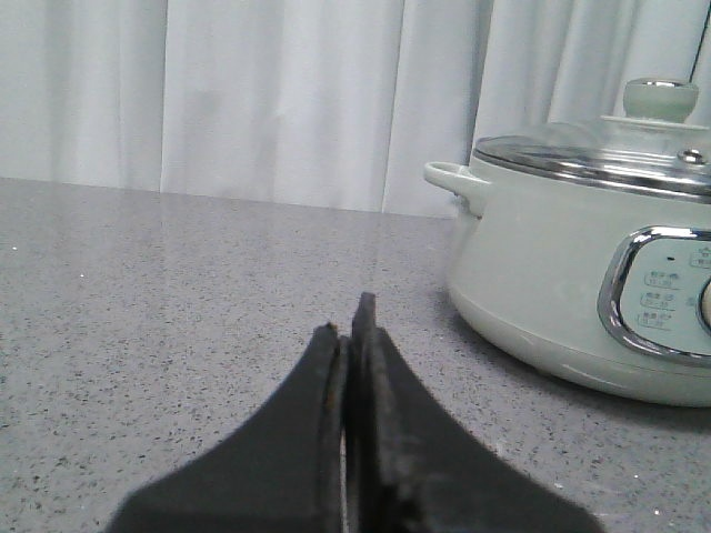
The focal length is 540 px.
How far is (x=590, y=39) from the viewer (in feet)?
2.39

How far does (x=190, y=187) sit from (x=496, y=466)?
0.75 metres

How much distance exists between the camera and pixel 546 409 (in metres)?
0.33

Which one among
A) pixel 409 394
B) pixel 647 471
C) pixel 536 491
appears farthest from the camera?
pixel 647 471

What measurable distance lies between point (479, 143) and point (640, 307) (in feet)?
0.54

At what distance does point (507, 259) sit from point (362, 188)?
0.45 m

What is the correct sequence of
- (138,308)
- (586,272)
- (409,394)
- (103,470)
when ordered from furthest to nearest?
(138,308) → (586,272) → (103,470) → (409,394)

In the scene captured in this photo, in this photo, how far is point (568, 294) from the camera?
31.9cm

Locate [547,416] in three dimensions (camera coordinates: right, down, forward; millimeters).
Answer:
(110, 101, 316)

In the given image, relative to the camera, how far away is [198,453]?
25.8cm

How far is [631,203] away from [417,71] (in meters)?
0.49

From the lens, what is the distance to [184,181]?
767mm

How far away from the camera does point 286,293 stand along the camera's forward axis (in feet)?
1.50

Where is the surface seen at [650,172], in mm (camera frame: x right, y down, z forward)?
(161, -38, 300)

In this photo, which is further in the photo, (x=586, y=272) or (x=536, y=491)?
(x=586, y=272)

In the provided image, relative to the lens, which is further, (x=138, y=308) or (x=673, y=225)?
(x=138, y=308)

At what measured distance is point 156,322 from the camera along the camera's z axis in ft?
1.27

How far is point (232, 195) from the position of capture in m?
0.78

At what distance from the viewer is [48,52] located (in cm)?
70.9

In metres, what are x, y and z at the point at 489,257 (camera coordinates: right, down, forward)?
(0.088, 0.010, 0.361)

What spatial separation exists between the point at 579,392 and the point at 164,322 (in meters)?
0.28

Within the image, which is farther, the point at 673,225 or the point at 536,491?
the point at 673,225

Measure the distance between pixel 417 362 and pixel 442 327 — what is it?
0.07 metres
